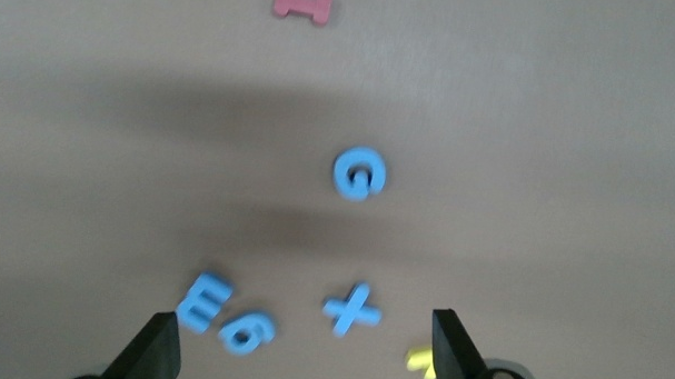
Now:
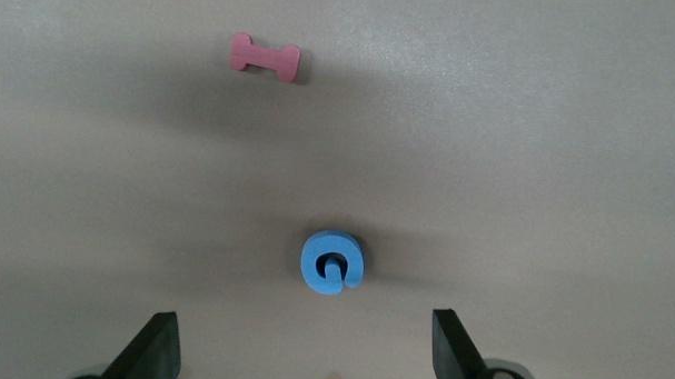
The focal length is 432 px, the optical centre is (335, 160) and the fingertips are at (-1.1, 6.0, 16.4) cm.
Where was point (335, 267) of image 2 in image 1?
[363, 177]
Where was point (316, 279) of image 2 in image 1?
[346, 188]
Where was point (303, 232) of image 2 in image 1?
[334, 150]
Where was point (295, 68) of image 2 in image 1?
[327, 14]
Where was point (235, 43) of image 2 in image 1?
out of view
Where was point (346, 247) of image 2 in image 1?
[372, 158]
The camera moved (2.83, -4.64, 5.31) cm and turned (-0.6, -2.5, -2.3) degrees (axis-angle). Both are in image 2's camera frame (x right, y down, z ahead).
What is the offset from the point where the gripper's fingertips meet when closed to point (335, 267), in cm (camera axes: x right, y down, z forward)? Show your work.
Same point in image 1: (363, 177)
Lens distortion: small
Without the rotation = (363, 177) rotated by (0.6, 2.5, 2.3) degrees = (381, 174)
Disparity in y = 174 - 267 = -93 px
Pixels from centre = 174 - 160 = 14 px
Depth = (focal length × move down - pixels from centre × move ahead) / disparity = (432 × (-4.64) - 14 × 5.31) / (-93) = (-2004.48 - 74.34) / (-93) = -2078.82 / (-93) = 22.4 cm
Right of the camera = (x - centre x) × depth / focal length = (335 - 335) × 22.4 / 432 = 0.0 cm
Down from the camera = (y - centre y) × depth / focal length = (267 - 160) × 22.4 / 432 = 5.5 cm
From the fingertips = (right, down, depth) - fingertips = (0.0, 5.5, 22.4) - (-1.1, 6.0, 16.4) = (1.1, -0.5, 6.0) cm
If I closed now, would that point be between the fingertips? no
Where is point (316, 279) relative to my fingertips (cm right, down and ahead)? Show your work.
Same point in image 1: (346, 188)
Lens distortion: small
Without the rotation = (346, 188) rotated by (0.6, 2.5, 2.3) degrees = (364, 184)
Disparity in y = 184 - 279 = -95 px
Pixels from centre = 184 - 160 = 24 px
Depth = (focal length × move down - pixels from centre × move ahead) / disparity = (432 × (-4.64) - 24 × 5.31) / (-95) = (-2004.48 - 127.44) / (-95) = -2131.92 / (-95) = 22.4 cm
Right of the camera = (x - centre x) × depth / focal length = (316 - 335) × 22.4 / 432 = -1.0 cm
Down from the camera = (y - centre y) × depth / focal length = (279 - 160) × 22.4 / 432 = 6.2 cm
From the fingertips = (right, down, depth) - fingertips = (-1.0, 6.2, 22.4) - (-1.1, 6.0, 16.4) = (0.1, 0.2, 6.0) cm
If I closed now, would that point be between the fingertips? no
